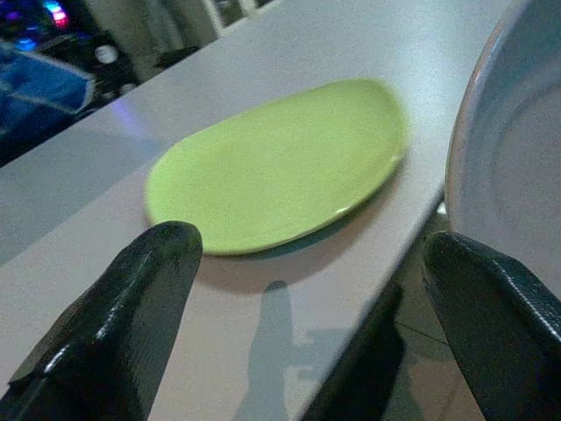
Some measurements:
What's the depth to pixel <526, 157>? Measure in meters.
Somewhere near 0.130 meters.
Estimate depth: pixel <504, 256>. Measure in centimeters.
The camera is 7.8 centimeters from pixel <504, 256>.
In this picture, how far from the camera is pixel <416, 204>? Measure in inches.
8.3 inches.
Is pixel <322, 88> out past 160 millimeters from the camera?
Yes.
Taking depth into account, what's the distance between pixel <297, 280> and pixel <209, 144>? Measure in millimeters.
About 196 millimeters, straight-line.
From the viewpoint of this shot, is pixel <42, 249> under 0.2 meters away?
No.
